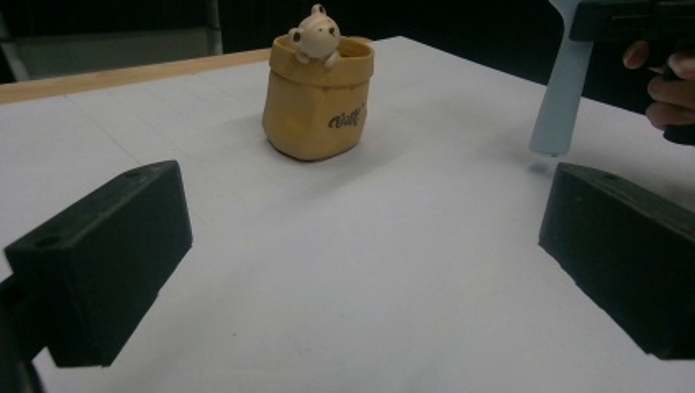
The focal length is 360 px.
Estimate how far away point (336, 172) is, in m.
0.27
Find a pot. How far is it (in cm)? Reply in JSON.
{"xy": [317, 99], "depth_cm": 24.6}
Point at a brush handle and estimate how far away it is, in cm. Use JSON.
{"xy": [559, 102], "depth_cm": 26.9}
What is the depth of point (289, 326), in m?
0.16
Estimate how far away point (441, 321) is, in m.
0.17
